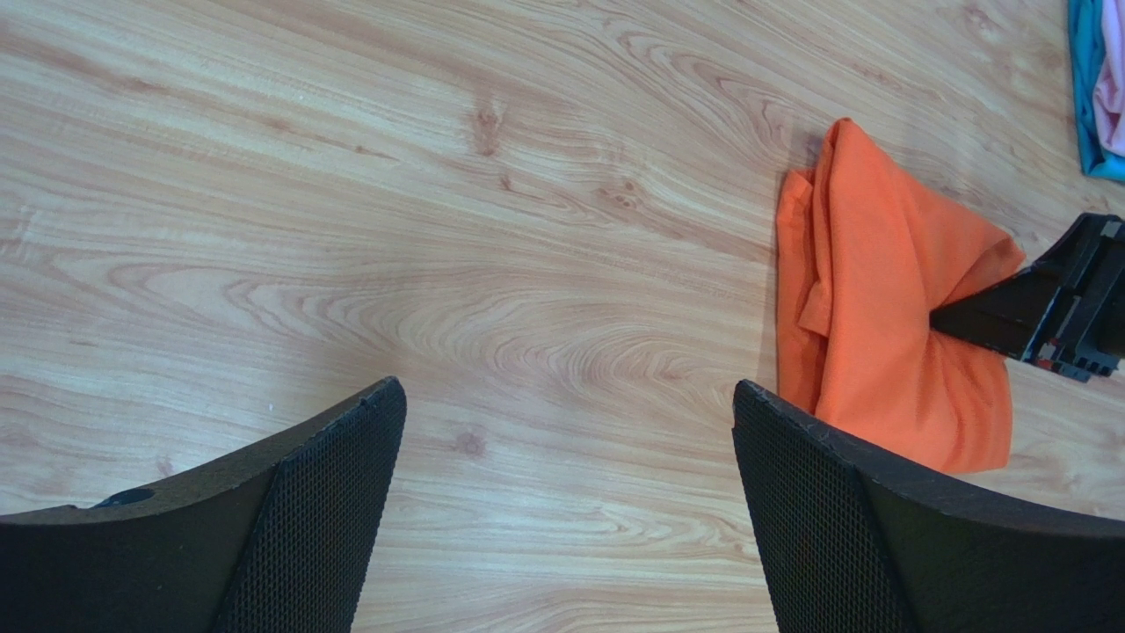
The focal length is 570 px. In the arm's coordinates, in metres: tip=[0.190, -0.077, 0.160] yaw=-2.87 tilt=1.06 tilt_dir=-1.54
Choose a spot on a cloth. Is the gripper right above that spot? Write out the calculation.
Cloth: pixel (889, 251)
Going straight down, the gripper lands at: (445, 395)
Gap right in the image ≈ 0.287 m
Gap up in the image ≈ 0.102 m
Image right, in the arm's axes = (cos(yaw), sin(yaw)) = (cos(-2.87), sin(-2.87)) = (-0.963, -0.268)
Image up, in the arm's axes = (-sin(yaw), cos(yaw)) = (0.268, -0.963)
Move = gap right × image right + gap up × image up = 0.287 × (-0.963, -0.268) + 0.102 × (0.268, -0.963) = (-0.249, -0.175) m
Target = tip + move = (0.190, -0.077) + (-0.249, -0.175) = (-0.059, -0.252) m
Length of the move = √((-0.249)² + (-0.175)²) = 0.304 m
Lined up (within 0.02 m)? 0.304 ≥ 0.02, so no
